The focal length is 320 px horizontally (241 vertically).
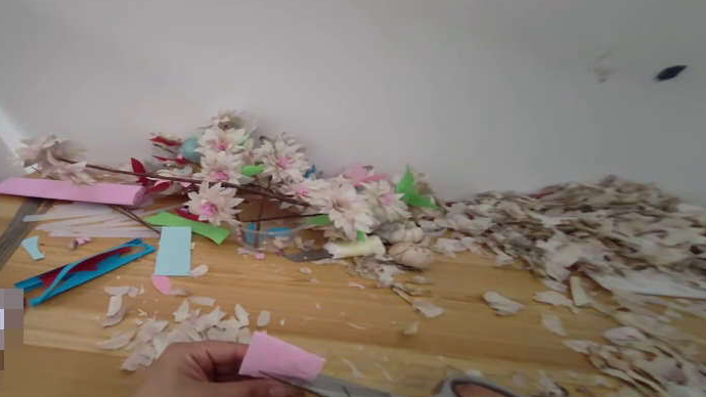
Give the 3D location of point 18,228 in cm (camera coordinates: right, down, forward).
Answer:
(-42.2, 5.1, 30.0)

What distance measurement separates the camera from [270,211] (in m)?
0.428

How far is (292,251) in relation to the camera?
1.396 ft

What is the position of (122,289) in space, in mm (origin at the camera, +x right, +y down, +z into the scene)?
(-226, 128, 276)

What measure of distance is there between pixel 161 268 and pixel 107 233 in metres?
0.109

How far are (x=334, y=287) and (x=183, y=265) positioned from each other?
17.5cm

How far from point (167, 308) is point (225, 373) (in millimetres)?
122

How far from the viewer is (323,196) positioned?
15.44 inches

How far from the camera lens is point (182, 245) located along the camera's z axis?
36.8 cm

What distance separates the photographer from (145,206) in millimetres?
423

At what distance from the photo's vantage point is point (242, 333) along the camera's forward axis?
279mm

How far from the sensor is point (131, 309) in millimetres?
260

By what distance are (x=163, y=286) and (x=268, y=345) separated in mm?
178

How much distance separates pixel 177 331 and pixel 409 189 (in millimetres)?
393

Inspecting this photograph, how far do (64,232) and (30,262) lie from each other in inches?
2.71

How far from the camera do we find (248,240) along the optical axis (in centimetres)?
39.9

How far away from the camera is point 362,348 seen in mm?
319

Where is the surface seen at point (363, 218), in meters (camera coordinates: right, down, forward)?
(0.010, 0.031, 0.410)
